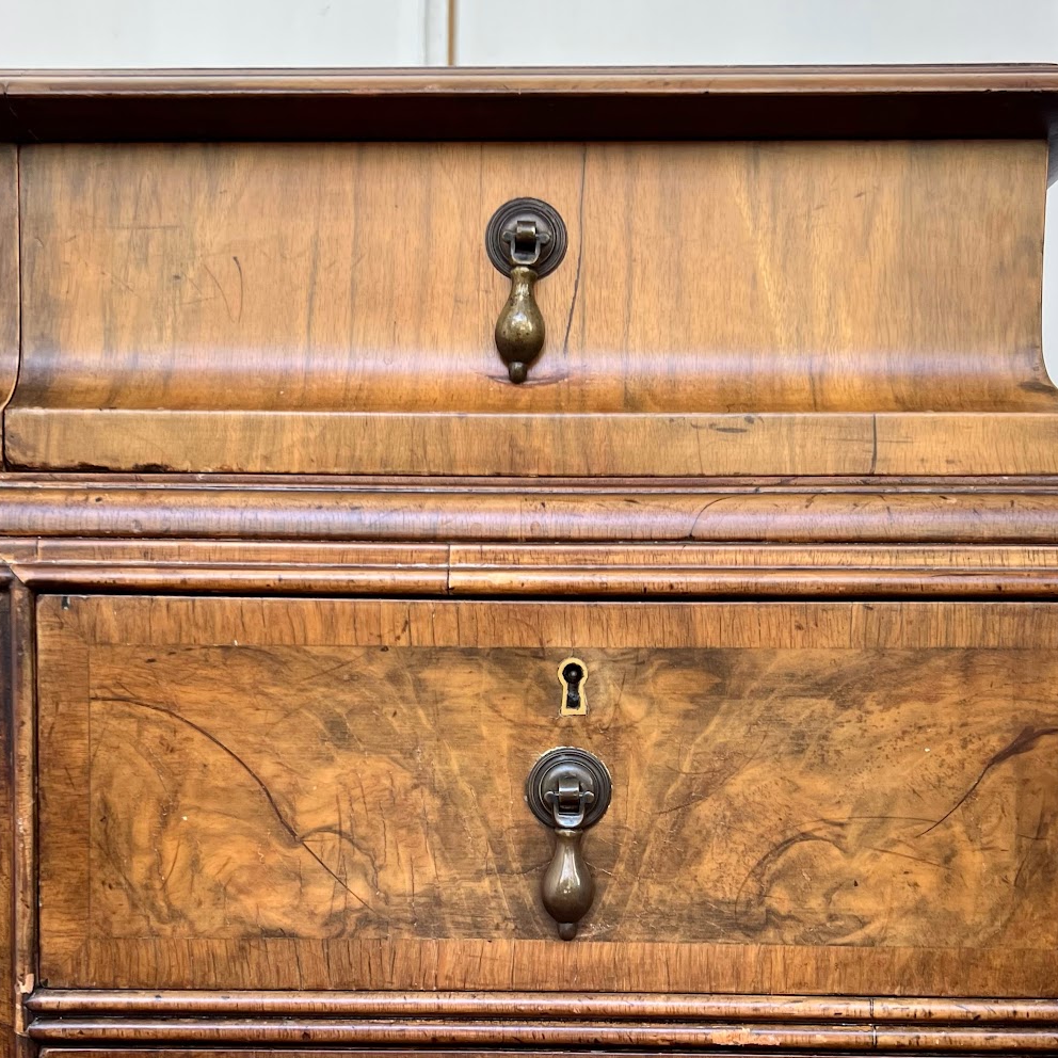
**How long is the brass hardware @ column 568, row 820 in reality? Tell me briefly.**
I'd say 5.9 cm.

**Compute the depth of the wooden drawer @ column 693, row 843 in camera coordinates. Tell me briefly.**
About 58.4 cm from the camera.

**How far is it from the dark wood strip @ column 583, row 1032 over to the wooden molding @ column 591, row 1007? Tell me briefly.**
About 0.9 cm.

